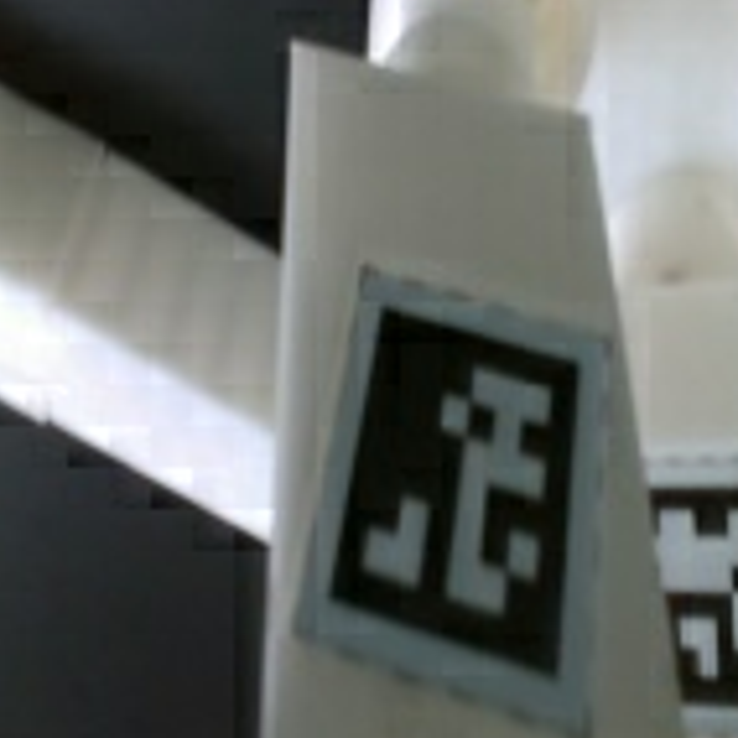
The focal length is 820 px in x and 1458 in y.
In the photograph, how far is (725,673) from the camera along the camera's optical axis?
0.369 ft

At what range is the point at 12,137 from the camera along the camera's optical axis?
0.589 ft

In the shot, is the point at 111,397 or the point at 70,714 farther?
the point at 70,714

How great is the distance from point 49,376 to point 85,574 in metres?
0.088

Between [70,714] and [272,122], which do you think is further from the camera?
[70,714]

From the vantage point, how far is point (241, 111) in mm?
178

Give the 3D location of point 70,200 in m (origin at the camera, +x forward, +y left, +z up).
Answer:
(0.177, 0.063, 0.020)

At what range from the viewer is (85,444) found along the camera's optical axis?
228 mm

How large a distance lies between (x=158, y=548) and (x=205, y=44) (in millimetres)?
100

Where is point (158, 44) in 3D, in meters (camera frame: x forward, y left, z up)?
(0.175, 0.044, 0.038)

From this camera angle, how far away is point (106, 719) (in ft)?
0.925

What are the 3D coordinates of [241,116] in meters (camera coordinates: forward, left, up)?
(0.179, 0.027, 0.030)

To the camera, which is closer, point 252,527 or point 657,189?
point 657,189

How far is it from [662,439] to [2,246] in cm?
12.7

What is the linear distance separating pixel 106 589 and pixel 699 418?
0.186 m

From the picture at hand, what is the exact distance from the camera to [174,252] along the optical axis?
0.180 m

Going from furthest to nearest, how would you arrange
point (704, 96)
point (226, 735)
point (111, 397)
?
1. point (226, 735)
2. point (111, 397)
3. point (704, 96)

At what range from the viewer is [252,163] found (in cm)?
18.3

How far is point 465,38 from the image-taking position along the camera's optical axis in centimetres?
10.4

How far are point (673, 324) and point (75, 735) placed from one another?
0.761 ft

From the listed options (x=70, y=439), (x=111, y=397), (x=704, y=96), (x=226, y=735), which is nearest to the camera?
(x=704, y=96)

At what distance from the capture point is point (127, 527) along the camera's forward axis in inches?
9.44

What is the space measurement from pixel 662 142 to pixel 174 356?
3.88 inches
